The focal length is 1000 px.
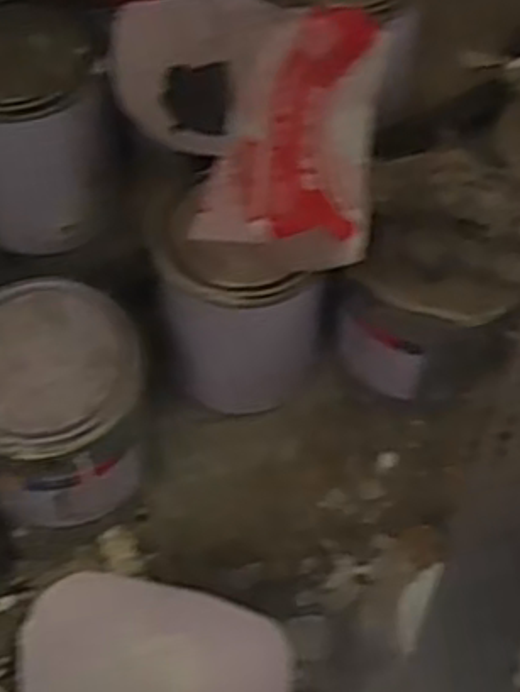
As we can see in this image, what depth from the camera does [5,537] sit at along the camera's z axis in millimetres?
623

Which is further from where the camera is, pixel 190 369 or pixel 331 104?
pixel 190 369

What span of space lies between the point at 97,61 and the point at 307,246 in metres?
0.17

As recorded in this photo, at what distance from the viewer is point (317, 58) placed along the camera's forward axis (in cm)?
52.4

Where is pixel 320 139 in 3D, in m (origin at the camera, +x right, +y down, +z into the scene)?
(0.034, -0.114, 0.544)

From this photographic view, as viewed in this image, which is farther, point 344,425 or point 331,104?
point 344,425

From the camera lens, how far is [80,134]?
0.61 meters

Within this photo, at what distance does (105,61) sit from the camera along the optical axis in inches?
23.08

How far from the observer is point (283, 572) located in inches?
24.28

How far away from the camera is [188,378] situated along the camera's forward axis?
653mm

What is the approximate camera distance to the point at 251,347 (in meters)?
0.65

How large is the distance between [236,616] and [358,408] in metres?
0.20

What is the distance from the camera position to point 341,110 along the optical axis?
0.55m

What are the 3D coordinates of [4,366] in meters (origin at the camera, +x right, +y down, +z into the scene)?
(-0.136, 0.011, 0.530)

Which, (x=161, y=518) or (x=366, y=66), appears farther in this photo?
(x=161, y=518)

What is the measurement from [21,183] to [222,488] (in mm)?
232

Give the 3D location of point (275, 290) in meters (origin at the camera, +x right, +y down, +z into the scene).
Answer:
(0.009, -0.032, 0.560)

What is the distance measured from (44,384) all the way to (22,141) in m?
0.17

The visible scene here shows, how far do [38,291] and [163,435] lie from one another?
5.77 inches

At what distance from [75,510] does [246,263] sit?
0.17 m

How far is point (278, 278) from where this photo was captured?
0.55 metres
